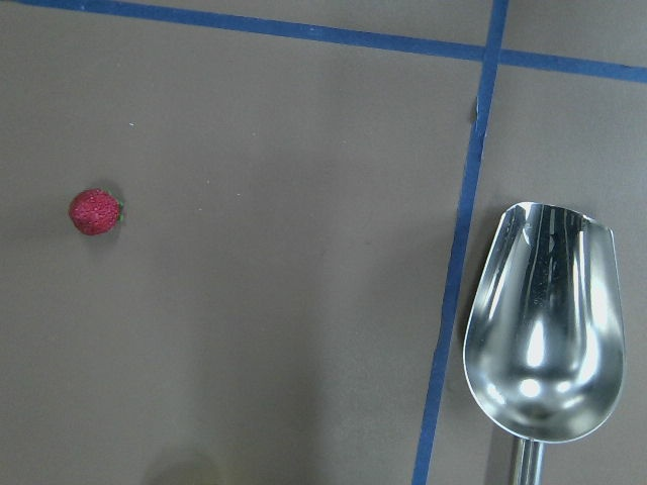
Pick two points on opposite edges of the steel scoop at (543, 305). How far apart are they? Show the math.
Physical span ≈ 15.1 cm
Edge pixels: (543, 205), (543, 443)
Span in the image = 443 − 205 = 238 px
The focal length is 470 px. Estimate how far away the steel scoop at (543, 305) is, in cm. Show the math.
Depth = focal length × physical span ÷ span in the image = 470 × 15.1 ÷ 238 = 29.8 cm
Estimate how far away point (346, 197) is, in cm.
32.6
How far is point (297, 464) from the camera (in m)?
0.339
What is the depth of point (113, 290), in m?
0.340
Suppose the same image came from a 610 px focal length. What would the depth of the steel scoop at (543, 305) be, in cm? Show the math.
Depth = focal length × physical span ÷ span in the image = 610 × 15.1 ÷ 238 = 38.7 cm
